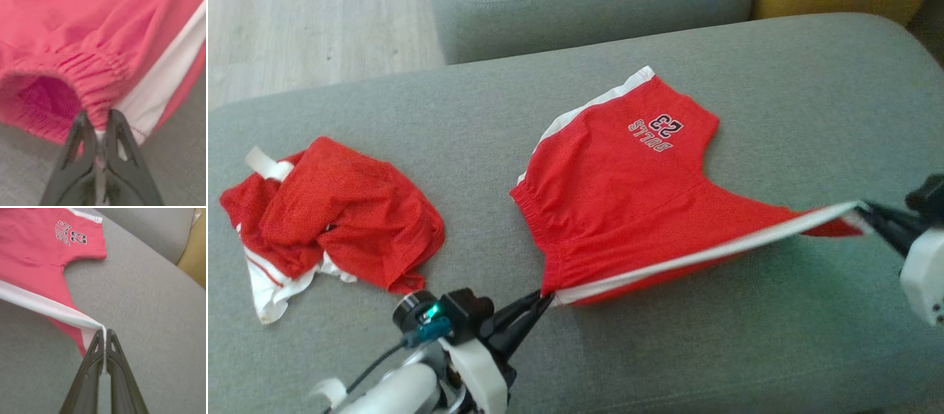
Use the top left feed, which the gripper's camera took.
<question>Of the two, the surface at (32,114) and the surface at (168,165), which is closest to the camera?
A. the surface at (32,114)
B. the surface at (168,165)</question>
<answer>A.</answer>
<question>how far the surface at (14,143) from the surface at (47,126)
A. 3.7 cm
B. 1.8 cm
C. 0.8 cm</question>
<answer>A.</answer>
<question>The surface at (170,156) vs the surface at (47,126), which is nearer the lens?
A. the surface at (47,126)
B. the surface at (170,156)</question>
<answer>A.</answer>
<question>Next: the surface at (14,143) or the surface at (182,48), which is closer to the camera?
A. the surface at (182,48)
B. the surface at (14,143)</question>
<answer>A.</answer>
